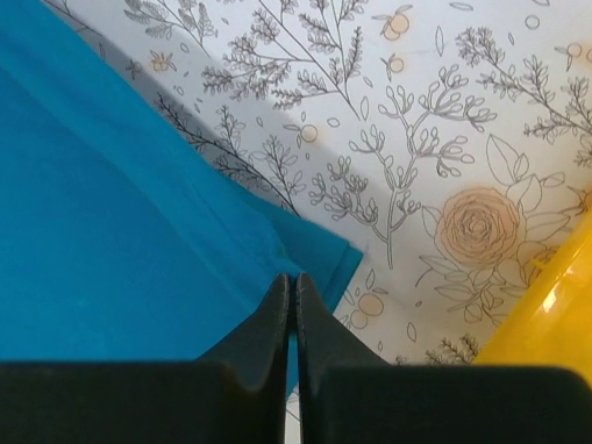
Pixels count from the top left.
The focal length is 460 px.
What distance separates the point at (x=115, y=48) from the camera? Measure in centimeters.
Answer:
Approximately 26.3 cm.
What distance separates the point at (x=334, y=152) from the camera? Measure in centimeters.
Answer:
Approximately 23.5 cm.
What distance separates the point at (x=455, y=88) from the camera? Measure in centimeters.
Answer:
Approximately 22.0 cm.
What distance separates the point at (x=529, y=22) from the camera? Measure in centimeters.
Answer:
Approximately 21.1 cm.
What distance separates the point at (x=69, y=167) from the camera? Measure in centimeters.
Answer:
Approximately 26.9 cm.
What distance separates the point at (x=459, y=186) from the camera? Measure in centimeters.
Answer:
Approximately 22.1 cm.
